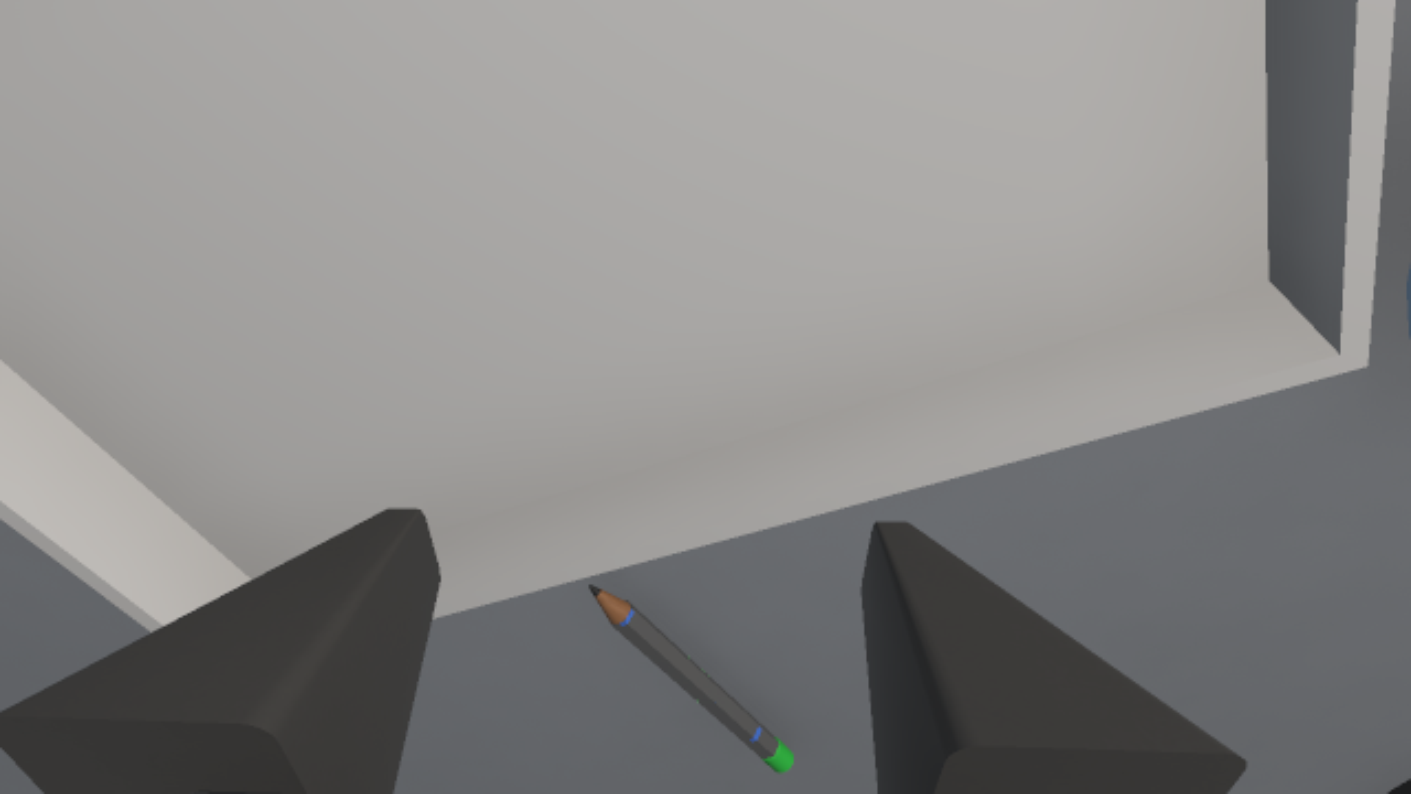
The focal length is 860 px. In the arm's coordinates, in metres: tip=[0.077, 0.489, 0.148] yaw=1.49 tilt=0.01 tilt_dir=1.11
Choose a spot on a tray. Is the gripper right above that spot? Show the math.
Tray: pixel (640, 261)
Going straight down, the gripper lands at: (672, 272)
Error right in the image ~ -0.008 m
Error up in the image ~ 0.002 m
Image right, in the arm's axes = (cos(yaw), sin(yaw)) = (cos(1.49), sin(1.49)) = (0.081, 0.997)
Image up, in the arm's axes = (-sin(yaw), cos(yaw)) = (-0.997, 0.081)
Move = error right * image right + error up * image up = -0.008 * (0.081, 0.997) + 0.002 * (-0.997, 0.081) = (-0.003, -0.008) m
New position = tip + move = (0.077, 0.489) + (-0.003, -0.008) = (0.074, 0.481) m
Length of the move = sqrt((-0.003)**2 + (-0.008)**2) = 0.009 m
Lined up (within 0.02 m)? 0.009 < 0.02, so yes
